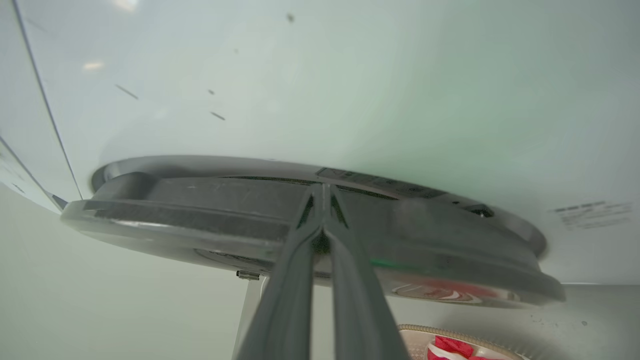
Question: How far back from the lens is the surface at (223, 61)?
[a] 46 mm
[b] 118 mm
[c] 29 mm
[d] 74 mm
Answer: [d]

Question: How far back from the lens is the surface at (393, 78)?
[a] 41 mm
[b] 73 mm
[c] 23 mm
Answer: [b]

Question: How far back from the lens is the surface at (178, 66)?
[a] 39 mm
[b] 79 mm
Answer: [b]

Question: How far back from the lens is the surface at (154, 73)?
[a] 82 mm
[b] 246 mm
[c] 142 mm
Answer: [a]

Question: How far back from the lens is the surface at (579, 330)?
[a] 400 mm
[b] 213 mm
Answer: [a]

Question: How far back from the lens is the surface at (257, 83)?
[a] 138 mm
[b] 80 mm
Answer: [b]

